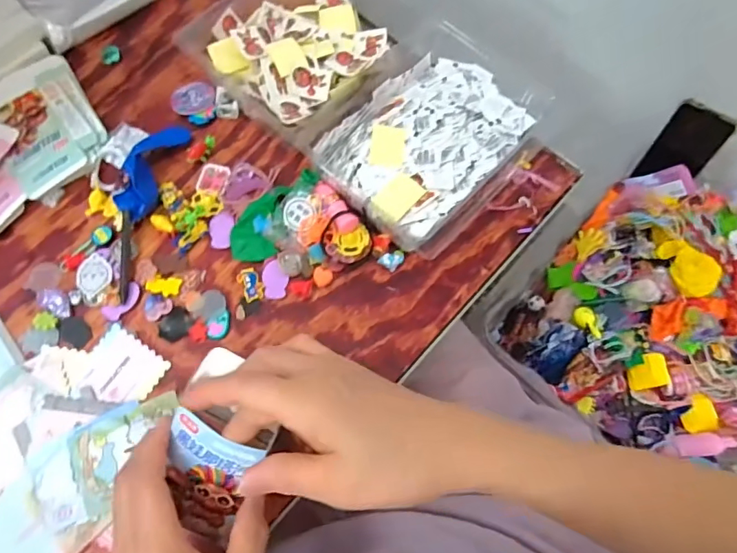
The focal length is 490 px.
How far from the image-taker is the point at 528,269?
0.661m

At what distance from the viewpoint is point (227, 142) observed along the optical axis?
0.478 metres

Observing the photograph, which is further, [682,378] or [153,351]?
[682,378]

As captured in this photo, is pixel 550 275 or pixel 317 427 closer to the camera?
pixel 317 427

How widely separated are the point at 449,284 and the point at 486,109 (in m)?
0.174

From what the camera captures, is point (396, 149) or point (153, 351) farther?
point (396, 149)

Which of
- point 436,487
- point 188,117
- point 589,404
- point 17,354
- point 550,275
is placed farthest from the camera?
point 550,275

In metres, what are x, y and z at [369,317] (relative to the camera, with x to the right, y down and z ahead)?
(0.000, 0.035, 0.429)

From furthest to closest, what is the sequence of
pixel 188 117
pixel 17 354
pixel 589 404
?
pixel 589 404 → pixel 188 117 → pixel 17 354

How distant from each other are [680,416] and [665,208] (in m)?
0.269

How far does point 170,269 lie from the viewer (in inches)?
16.72

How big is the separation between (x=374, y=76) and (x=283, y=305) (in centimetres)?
23.4

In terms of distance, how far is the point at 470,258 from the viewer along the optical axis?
0.457 metres

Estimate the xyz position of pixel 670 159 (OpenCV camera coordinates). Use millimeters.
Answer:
(462, -182, 792)

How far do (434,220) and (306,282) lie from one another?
4.91 inches

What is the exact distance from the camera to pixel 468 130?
0.461 m

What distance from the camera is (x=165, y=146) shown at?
0.460 meters

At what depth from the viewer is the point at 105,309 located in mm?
409

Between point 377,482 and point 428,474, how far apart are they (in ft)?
0.082

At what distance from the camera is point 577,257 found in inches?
27.66

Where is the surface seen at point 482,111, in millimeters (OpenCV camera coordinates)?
(107, -158, 473)

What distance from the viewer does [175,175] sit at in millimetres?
461

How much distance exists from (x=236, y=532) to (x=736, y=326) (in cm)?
66.6
